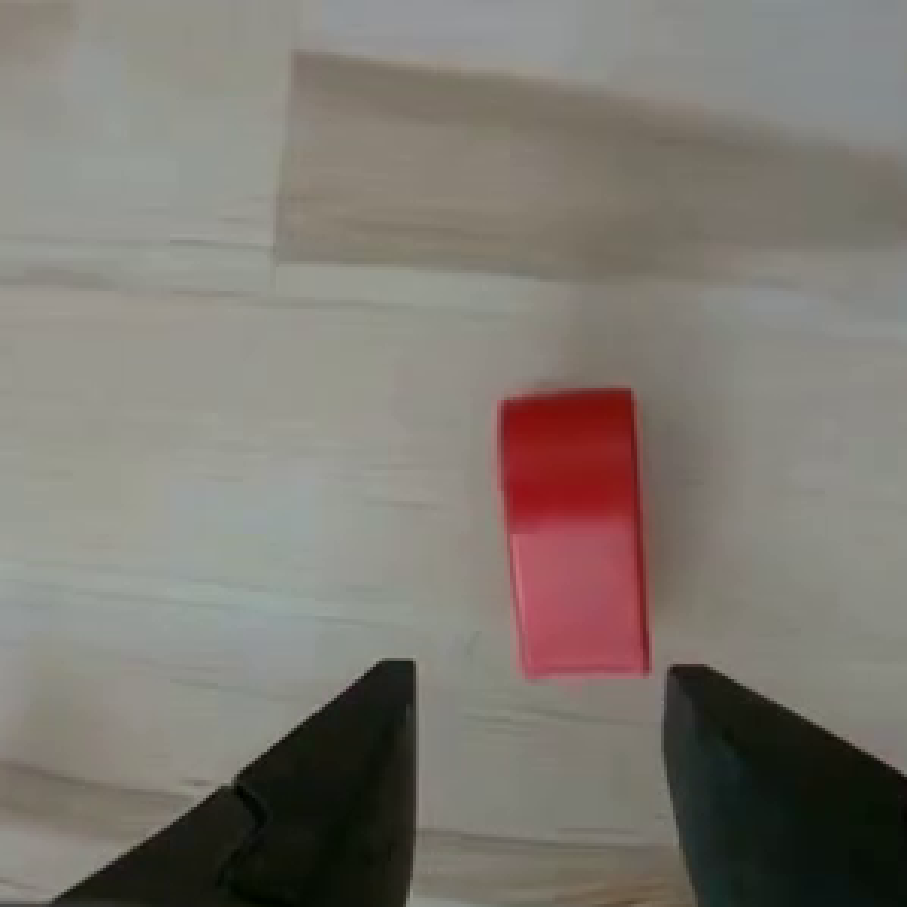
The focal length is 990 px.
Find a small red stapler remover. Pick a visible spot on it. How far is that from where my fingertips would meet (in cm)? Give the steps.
Where the fingertips would meet: pixel (559, 726), depth ~ 11.0 cm
Small red stapler remover: pixel (571, 499), depth ~ 12.6 cm
Ahead = object depth - fingertip depth = 12.6 - 11.0 = 1.6 cm
Right of the fingertips ~ 0.3 cm
Down from the fingertips ~ -2.6 cm
Straight-line distance = sqrt(ahead**2 + right**2 + down**2) = sqrt(1.6**2 + 0.3**2 + (-2.6)**2) = 3.1 cm
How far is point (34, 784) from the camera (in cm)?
16.4
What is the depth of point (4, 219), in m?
0.16
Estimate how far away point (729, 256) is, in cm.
14.2
